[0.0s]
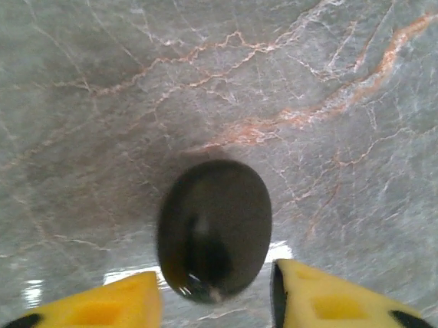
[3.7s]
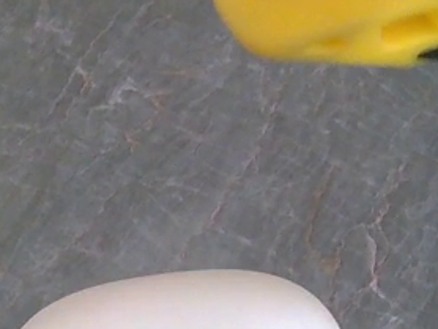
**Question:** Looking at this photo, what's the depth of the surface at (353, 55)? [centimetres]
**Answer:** Looks like 10.9 centimetres.

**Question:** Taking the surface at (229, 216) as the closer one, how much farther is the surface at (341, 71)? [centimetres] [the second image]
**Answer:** It's 7.2 centimetres farther away.

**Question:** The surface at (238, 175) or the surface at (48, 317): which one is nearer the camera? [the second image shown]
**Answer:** The surface at (48, 317) is closer to the camera.

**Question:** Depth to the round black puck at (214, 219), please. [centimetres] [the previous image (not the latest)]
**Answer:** 9.7 centimetres or so.

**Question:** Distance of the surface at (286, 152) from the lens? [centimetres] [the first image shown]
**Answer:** I'd estimate 12.8 centimetres.

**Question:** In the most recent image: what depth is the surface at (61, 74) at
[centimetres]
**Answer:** It's roughly 38.8 centimetres from the lens.

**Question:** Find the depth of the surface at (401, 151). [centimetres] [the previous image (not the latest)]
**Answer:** The depth is 15.1 centimetres.

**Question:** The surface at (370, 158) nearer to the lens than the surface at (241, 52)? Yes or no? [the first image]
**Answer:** no

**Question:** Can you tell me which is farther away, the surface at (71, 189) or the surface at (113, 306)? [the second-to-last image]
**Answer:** The surface at (71, 189) is more distant.

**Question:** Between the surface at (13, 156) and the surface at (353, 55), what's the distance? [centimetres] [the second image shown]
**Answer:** Best guess: 28.2 centimetres.

